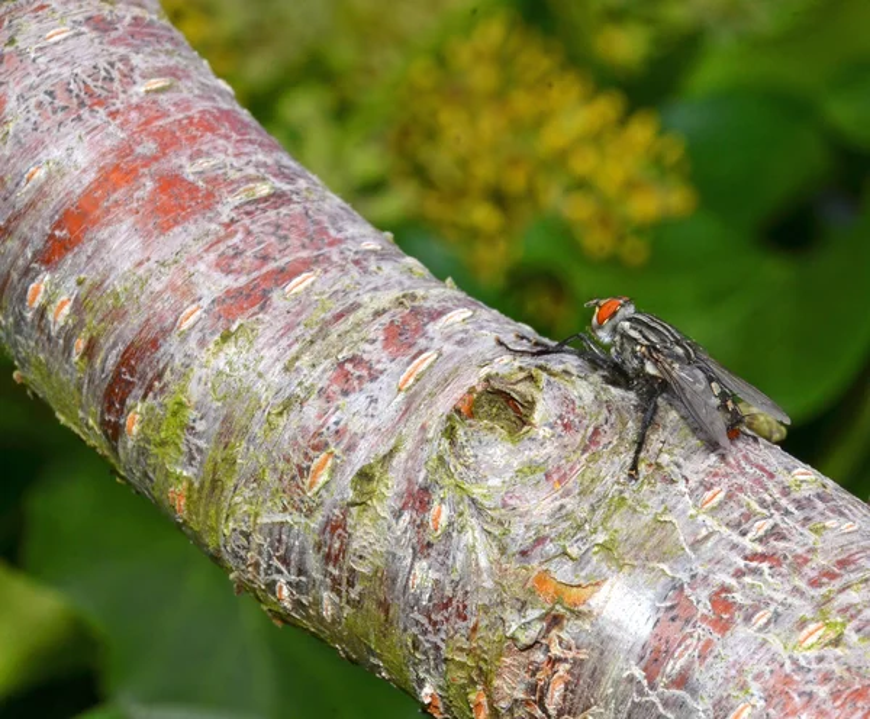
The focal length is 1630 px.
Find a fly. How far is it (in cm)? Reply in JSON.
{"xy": [664, 373], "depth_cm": 8.0}
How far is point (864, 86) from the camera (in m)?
0.175
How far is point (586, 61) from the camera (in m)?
0.179
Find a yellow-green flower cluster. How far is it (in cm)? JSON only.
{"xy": [532, 151], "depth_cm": 16.1}
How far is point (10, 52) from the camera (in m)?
0.086
